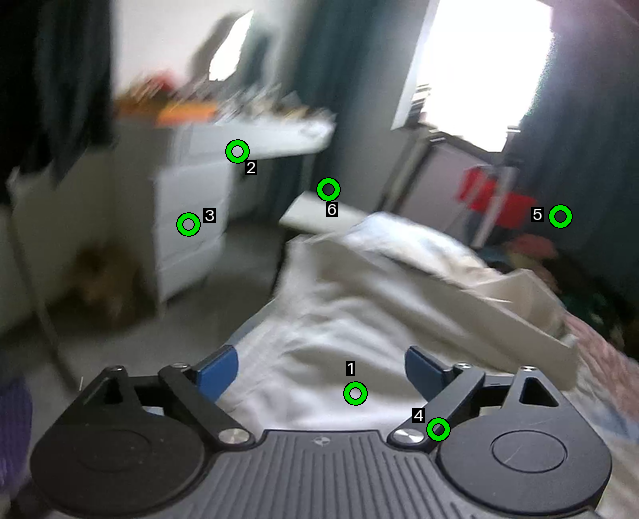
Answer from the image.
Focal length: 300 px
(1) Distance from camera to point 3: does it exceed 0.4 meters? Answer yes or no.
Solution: yes
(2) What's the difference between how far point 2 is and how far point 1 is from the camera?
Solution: approximately 0.818 meters
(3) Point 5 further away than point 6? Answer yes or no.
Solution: no
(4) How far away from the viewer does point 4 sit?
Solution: approximately 0.063 meters
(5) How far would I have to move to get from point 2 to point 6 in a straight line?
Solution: approximately 0.931 meters
